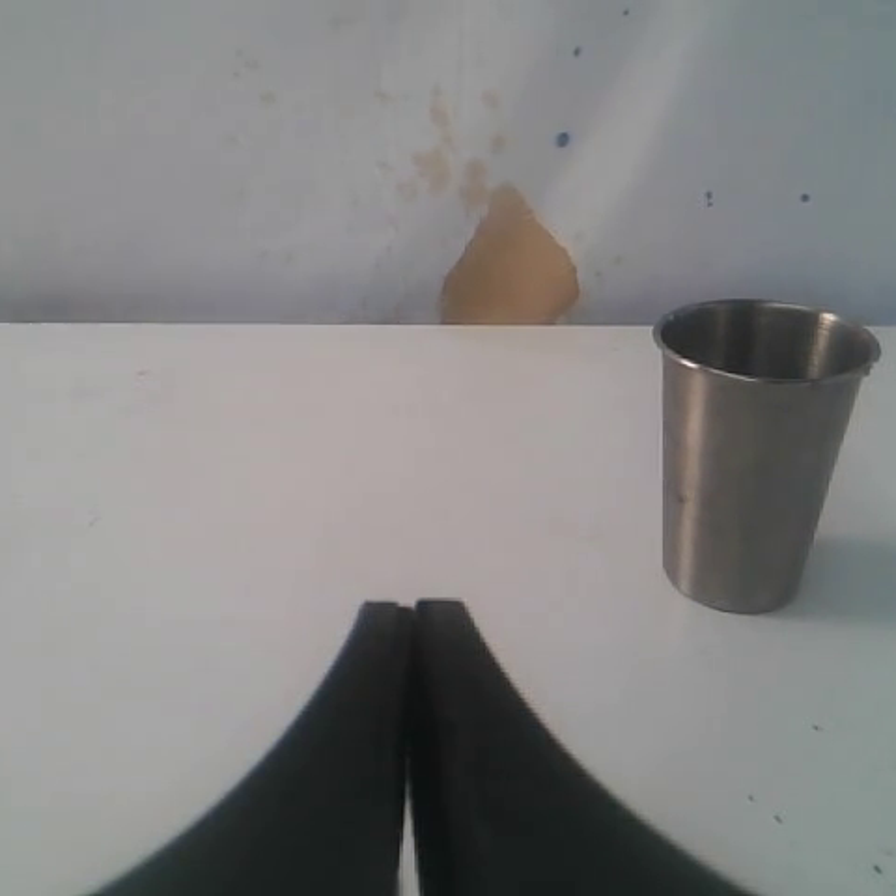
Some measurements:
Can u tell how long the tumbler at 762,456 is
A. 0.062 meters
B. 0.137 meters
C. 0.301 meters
B.
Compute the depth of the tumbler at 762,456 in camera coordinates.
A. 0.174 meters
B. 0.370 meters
B.
